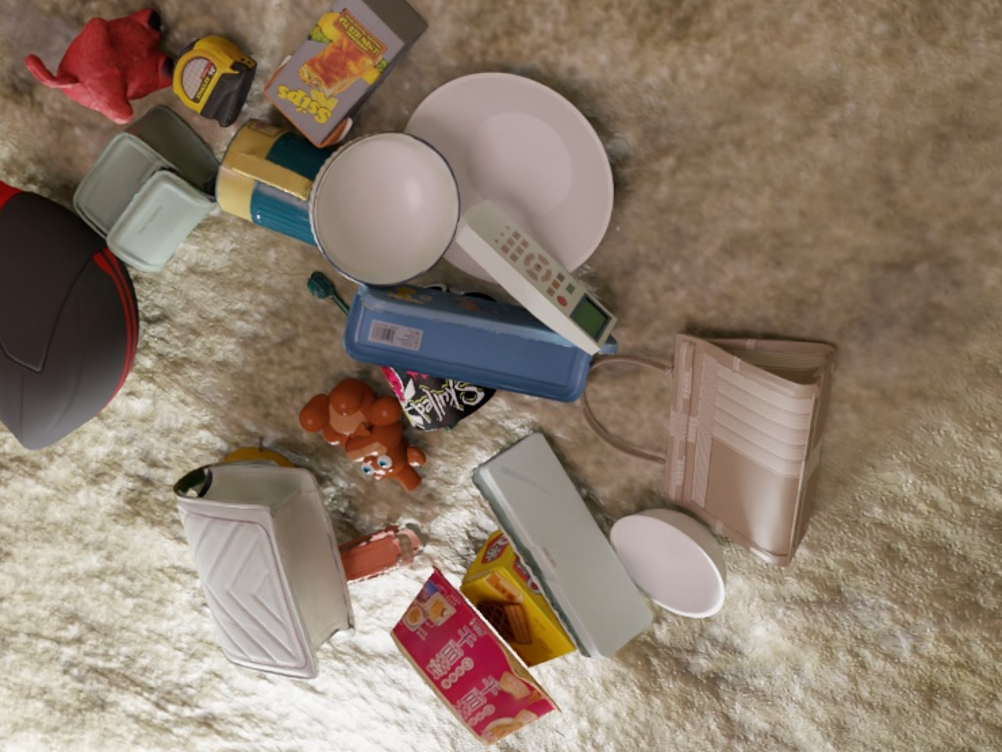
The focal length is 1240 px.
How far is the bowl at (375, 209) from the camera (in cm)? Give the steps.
Edge pixels: (308, 209), (460, 209)
Physical size: about 11.8 cm
Size in the image = 460 - 308 = 152 px
Depth = focal length * physical size / size in the image = 1240 * 11.8 / 152 = 96.3 cm
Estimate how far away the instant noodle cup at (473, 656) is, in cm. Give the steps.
Edge pixels: (412, 601), (523, 726)
Physical size: about 15.6 cm
Size in the image = sqrt((523 - 412)^2 + (726 - 601)^2) = 167 px
Depth = focal length * physical size / size in the image = 1240 * 15.6 / 167 = 115.8 cm
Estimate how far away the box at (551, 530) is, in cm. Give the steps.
Edge pixels: (504, 451), (625, 645)
Physical size: about 20.0 cm
Size in the image = sqrt((625 - 504)^2 + (645 - 451)^2) = 229 px
Depth = focal length * physical size / size in the image = 1240 * 20.0 / 229 = 108.3 cm
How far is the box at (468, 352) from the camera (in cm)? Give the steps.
Edge pixels: (346, 315), (591, 364)
Physical size: about 19.8 cm
Size in the image = sqrt((591 - 346)^2 + (364 - 315)^2) = 250 px
Depth = focal length * physical size / size in the image = 1240 * 19.8 / 250 = 98.2 cm
